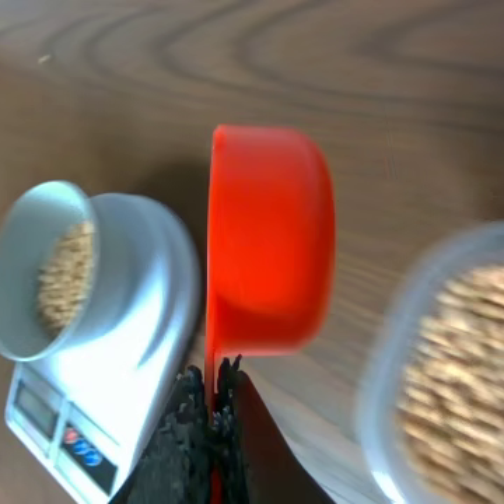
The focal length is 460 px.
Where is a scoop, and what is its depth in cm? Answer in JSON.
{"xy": [270, 207], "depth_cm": 9.2}
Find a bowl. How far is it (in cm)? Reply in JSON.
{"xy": [53, 207], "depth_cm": 32.9}
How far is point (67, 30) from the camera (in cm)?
50.9
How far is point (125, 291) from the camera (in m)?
0.299
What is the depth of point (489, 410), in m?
0.163
